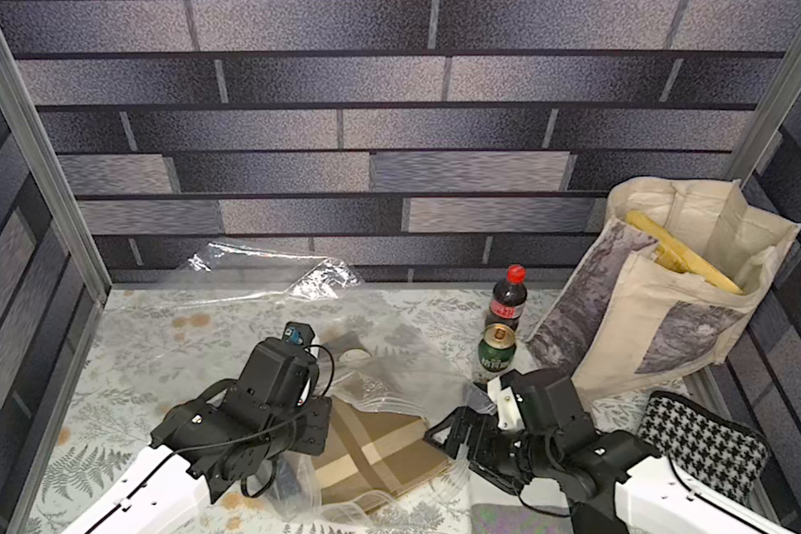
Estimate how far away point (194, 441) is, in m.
0.521
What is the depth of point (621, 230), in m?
0.919
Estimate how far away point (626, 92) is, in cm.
96.8
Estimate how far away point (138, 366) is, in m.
1.111
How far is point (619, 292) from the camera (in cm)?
90.7
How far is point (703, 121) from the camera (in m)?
1.002
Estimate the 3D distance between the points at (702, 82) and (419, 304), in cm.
60.0
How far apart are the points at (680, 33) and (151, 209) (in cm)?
92.6
